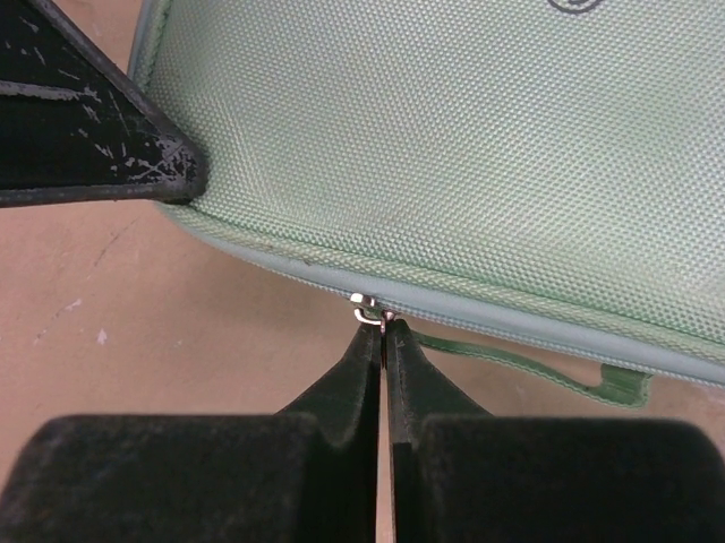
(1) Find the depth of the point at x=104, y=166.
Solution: Somewhere near 11.8 cm.
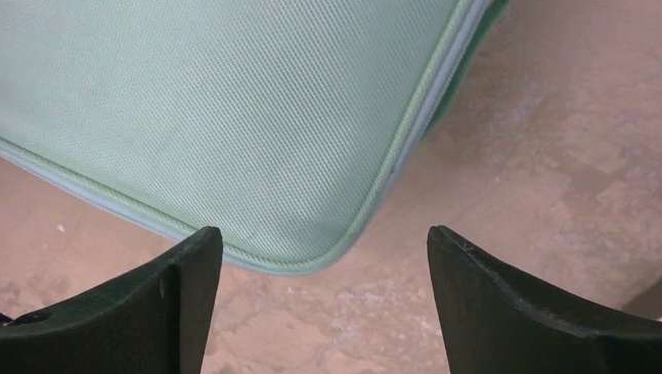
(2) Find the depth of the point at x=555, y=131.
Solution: Somewhere near 25.7 cm.
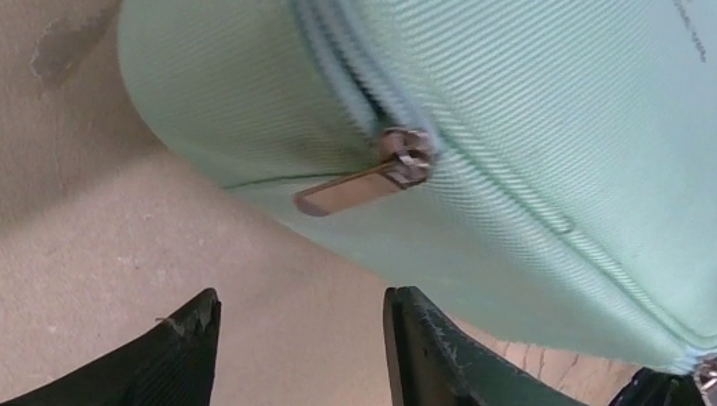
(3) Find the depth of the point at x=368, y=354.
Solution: Somewhere near 28.8 cm.
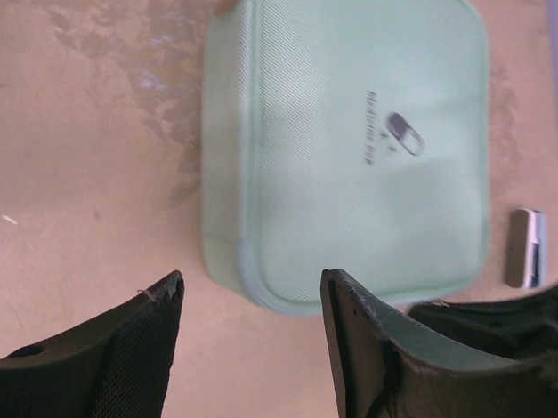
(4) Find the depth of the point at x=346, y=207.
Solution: Somewhere near 26.9 cm.
